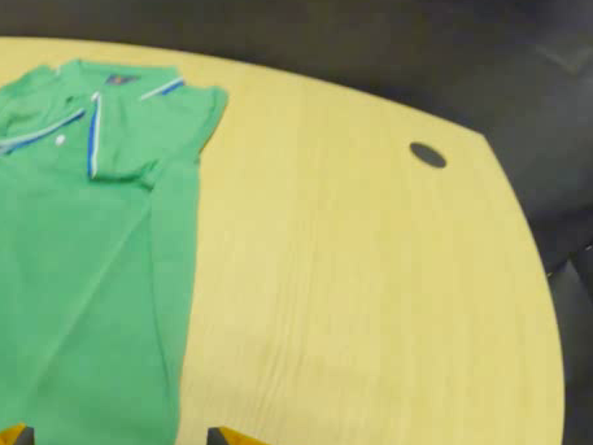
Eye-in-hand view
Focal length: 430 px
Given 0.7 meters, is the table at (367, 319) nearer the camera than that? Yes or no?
yes
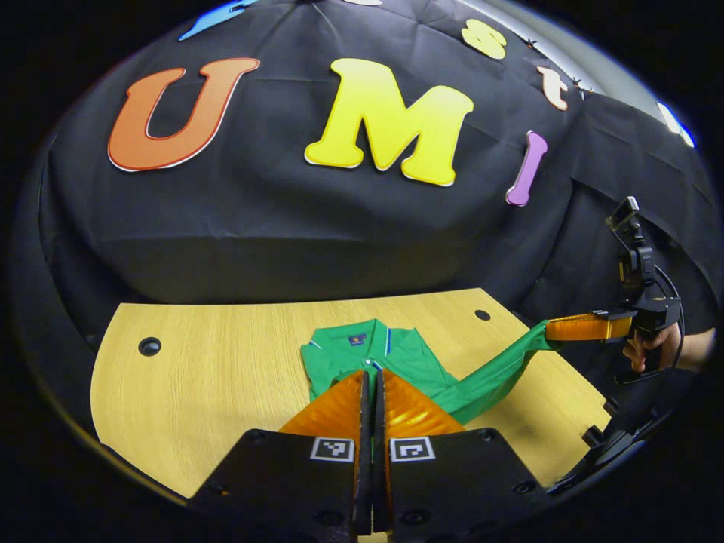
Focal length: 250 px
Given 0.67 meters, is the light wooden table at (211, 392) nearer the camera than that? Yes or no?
yes
